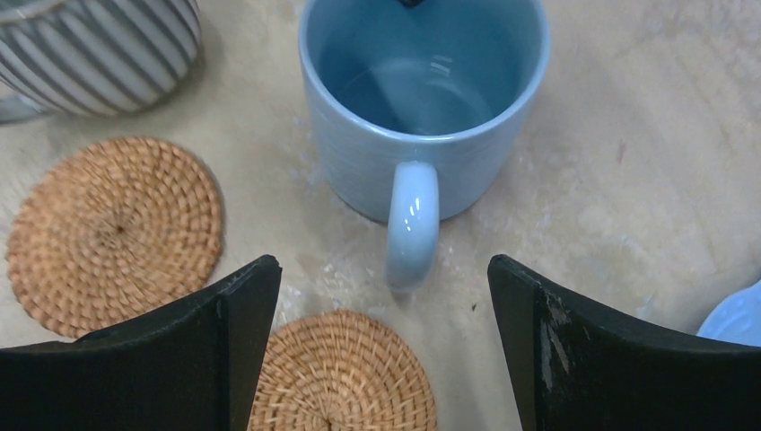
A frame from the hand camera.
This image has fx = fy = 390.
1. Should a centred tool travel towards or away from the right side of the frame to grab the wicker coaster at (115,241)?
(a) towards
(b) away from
b
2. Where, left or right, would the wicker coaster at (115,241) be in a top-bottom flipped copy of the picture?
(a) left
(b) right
a
